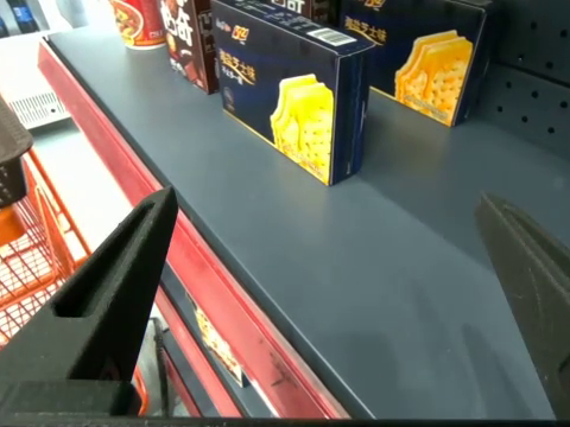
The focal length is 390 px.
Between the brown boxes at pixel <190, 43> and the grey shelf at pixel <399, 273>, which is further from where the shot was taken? The brown boxes is more distant.
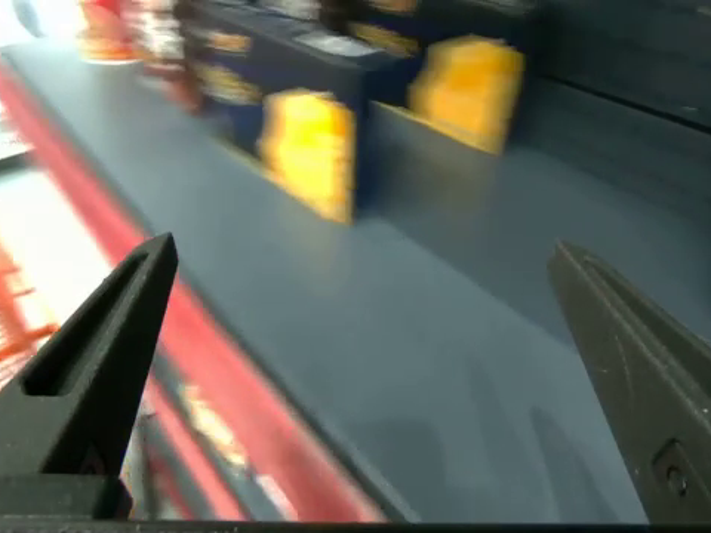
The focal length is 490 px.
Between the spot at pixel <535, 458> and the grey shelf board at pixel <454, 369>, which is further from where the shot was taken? The grey shelf board at pixel <454, 369> is more distant.
